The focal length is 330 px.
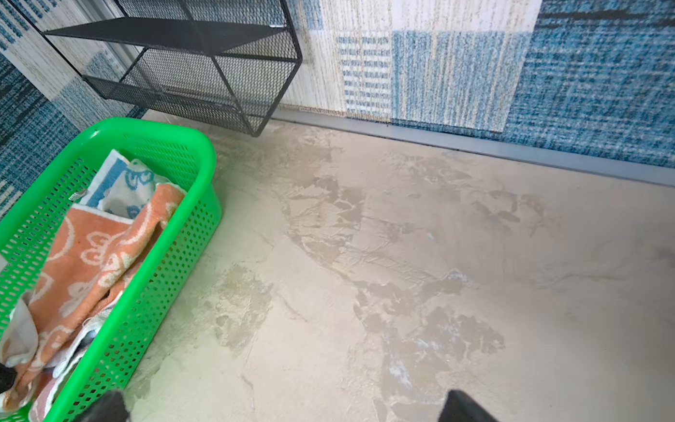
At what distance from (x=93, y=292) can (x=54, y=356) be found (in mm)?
77

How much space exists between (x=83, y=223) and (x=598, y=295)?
508mm

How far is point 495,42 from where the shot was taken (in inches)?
14.06

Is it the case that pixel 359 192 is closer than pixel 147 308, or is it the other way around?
pixel 147 308

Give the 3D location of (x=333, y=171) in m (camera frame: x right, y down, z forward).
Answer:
(-0.008, -0.047, 0.429)

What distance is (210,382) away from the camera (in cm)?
31.2

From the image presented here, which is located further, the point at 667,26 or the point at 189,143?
the point at 189,143

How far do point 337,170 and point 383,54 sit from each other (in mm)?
137

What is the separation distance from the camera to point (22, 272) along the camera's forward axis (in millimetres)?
373

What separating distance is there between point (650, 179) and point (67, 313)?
0.60 meters

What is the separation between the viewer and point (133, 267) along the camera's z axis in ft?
1.01

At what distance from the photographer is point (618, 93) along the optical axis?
352 mm

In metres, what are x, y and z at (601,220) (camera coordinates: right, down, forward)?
(0.237, 0.010, 0.344)

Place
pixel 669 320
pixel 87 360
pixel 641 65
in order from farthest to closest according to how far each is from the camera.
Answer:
pixel 641 65 → pixel 669 320 → pixel 87 360

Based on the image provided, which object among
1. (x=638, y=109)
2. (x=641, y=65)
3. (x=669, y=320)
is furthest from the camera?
(x=638, y=109)

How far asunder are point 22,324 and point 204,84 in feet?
1.34

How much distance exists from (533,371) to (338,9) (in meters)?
0.39

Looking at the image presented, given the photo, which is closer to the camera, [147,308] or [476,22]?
[147,308]

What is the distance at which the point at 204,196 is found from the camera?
35.5 centimetres

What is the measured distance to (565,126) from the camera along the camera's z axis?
39.4 centimetres

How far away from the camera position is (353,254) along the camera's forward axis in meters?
0.36

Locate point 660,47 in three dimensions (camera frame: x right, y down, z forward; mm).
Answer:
(255, -122, 317)

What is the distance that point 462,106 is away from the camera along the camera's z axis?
42.0 cm
